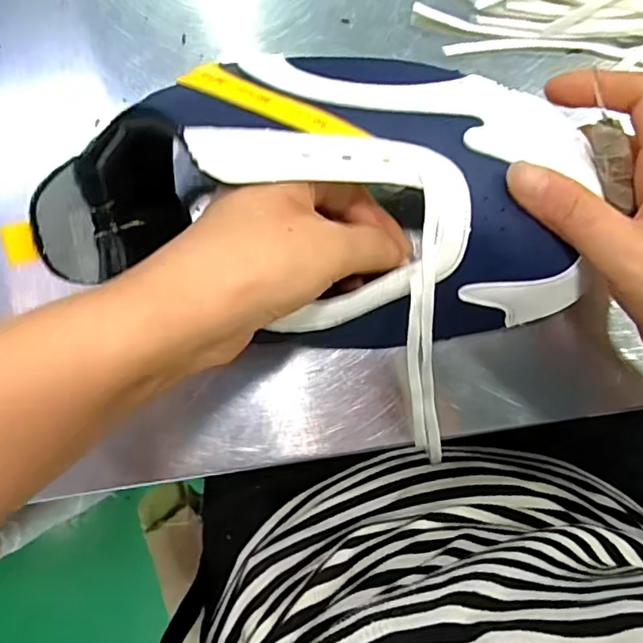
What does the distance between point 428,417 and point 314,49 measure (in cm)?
21.4

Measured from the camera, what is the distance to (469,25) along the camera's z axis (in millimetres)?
315

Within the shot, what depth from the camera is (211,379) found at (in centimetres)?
32.5

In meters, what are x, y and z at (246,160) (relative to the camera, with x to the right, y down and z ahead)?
(-0.029, -0.062, 0.218)

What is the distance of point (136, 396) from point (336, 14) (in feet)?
0.806

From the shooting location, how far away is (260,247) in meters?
0.202

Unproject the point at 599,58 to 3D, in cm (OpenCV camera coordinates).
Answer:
(15.2, -14.3, 31.1)

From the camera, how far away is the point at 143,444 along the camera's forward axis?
32.9 cm

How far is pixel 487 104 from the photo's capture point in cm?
25.2

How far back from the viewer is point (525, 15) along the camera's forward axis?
0.313 m

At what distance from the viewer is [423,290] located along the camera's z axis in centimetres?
25.9

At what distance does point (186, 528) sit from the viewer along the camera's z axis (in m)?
0.520

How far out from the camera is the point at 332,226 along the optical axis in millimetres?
219

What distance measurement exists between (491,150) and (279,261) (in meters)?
0.109

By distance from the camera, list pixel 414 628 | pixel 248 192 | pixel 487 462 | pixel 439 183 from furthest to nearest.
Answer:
pixel 487 462 → pixel 439 183 → pixel 248 192 → pixel 414 628

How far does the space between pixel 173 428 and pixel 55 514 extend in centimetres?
56.0

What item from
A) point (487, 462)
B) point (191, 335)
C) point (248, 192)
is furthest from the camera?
point (487, 462)

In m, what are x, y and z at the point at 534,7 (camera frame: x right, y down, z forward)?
(0.116, -0.171, 0.310)

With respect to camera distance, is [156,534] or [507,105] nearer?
[507,105]

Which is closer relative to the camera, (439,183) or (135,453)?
(439,183)

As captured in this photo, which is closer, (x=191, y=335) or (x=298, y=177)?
(x=191, y=335)

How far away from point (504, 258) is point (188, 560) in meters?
0.398

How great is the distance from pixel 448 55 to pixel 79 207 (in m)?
0.213
